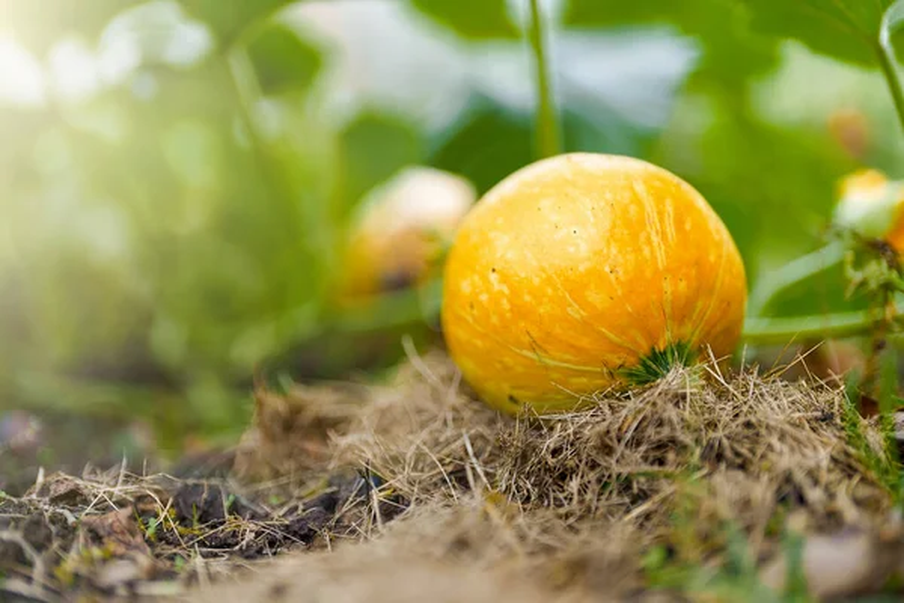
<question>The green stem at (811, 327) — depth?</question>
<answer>813 mm</answer>
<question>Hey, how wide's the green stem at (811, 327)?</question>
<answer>14 mm</answer>
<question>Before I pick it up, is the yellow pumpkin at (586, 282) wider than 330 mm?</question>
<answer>no</answer>
